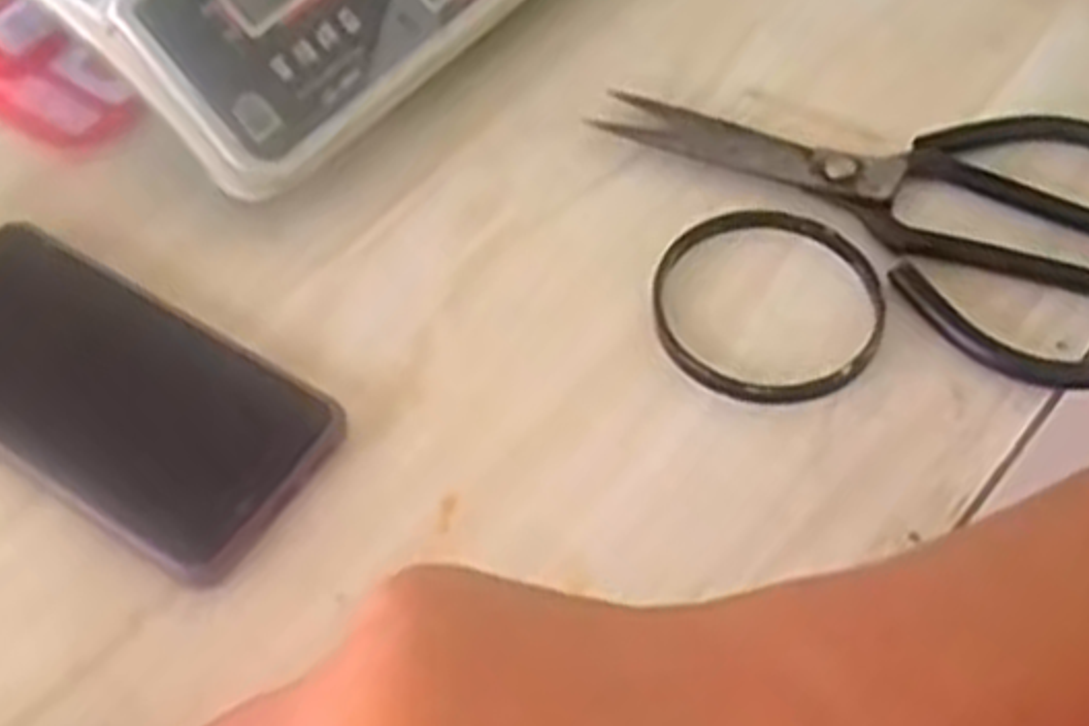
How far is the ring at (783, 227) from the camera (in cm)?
56.0
